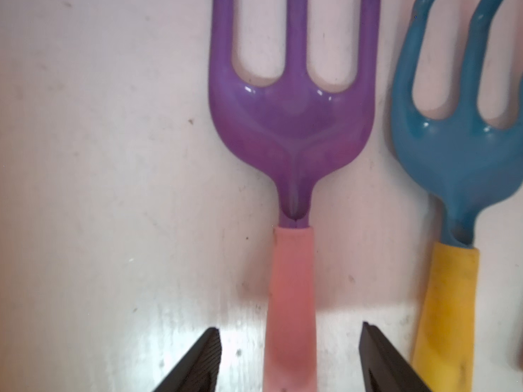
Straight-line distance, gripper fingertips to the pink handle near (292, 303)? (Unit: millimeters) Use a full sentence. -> The pink handle near (292, 303) is located 15mm from the end effector's fingertips.
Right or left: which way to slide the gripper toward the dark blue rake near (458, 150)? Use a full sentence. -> To bring the tool in line with the dark blue rake near (458, 150), nudge it right.
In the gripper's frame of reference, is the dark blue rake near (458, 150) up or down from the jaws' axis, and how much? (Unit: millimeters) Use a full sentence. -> The vertical component of the dark blue rake near (458, 150)'s offset from the gripper axis, in the wrist image, is 59mm up.
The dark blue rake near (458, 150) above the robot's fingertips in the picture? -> Yes.
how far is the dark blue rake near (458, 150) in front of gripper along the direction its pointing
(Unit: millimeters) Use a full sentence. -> Projected onto the approach axis, the distance from the fingertips to the dark blue rake near (458, 150) comes to 48mm.
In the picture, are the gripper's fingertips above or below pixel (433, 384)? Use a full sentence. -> In the picture, the gripper's fingertips are above pixel (433, 384).
